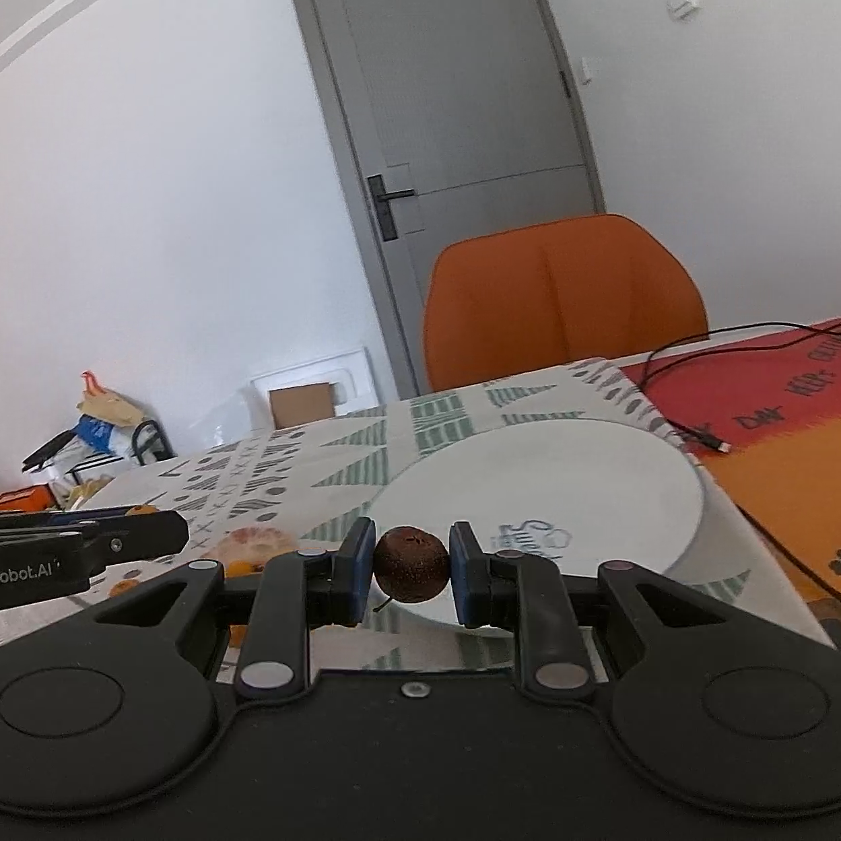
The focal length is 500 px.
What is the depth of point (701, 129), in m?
0.854
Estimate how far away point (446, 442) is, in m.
0.465
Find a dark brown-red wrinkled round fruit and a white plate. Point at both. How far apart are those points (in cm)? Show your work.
Dark brown-red wrinkled round fruit: pixel (410, 563), depth: about 11.5 cm
White plate: pixel (570, 485), depth: about 33.1 cm
Difference across the image: about 10.8 cm
Depth difference = 33.1 - 11.5 = 21.6 cm
Straight-line distance = sqrt(difference across the image^2 + depth difference^2) = sqrt(10.8^2 + 21.6^2) = 24.1 cm
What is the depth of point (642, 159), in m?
1.198
